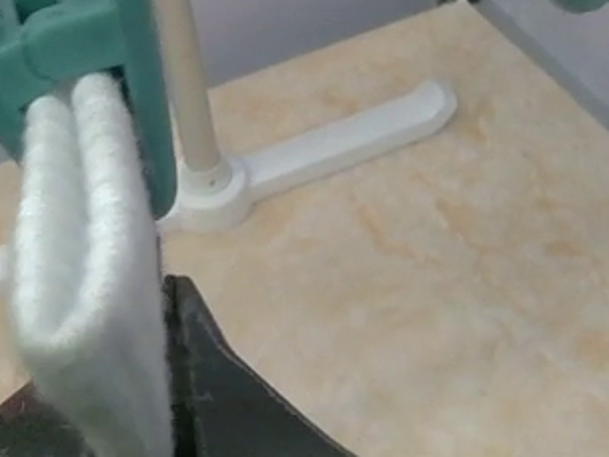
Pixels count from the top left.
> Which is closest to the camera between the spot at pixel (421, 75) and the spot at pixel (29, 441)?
In the comparison between the spot at pixel (421, 75) and the spot at pixel (29, 441), the closer to the camera is the spot at pixel (29, 441).
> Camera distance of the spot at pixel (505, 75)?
The spot at pixel (505, 75) appears at a camera distance of 681 millimetres.
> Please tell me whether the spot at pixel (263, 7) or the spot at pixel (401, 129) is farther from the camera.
Checking the spot at pixel (263, 7) against the spot at pixel (401, 129), the farther from the camera turns out to be the spot at pixel (263, 7).
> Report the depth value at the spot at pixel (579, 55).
The distance from the camera to the spot at pixel (579, 55) is 671 millimetres.
